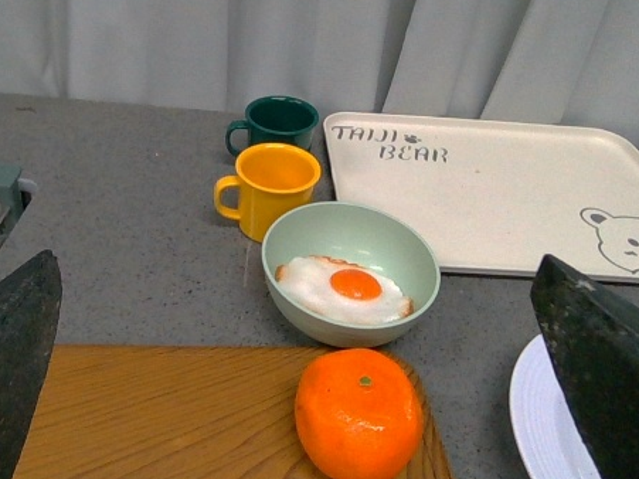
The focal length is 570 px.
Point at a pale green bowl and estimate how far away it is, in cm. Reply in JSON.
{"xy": [359, 234], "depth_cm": 48.7}
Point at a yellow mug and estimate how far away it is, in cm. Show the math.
Pixel: (276, 177)
Opposite edges: (238, 222), (298, 148)
Span in the image = √((298 - 238)² + (222 - 148)²) = 95 px
True span ≈ 9.0 cm
Depth = focal length · true span / span in the image = 570 · 9.0 / 95 = 54.0 cm
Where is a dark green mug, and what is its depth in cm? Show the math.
Pixel: (274, 118)
Opposite edges: (227, 128), (317, 120)
Span in the image = √((317 - 227)² + (128 - 120)²) = 90 px
True span ≈ 9.6 cm
Depth = focal length · true span / span in the image = 570 · 9.6 / 90 = 60.8 cm
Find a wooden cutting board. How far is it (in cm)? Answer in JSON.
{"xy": [132, 421], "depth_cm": 35.9}
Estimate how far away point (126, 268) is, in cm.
48.7
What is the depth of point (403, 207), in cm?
58.3
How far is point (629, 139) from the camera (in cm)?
71.4
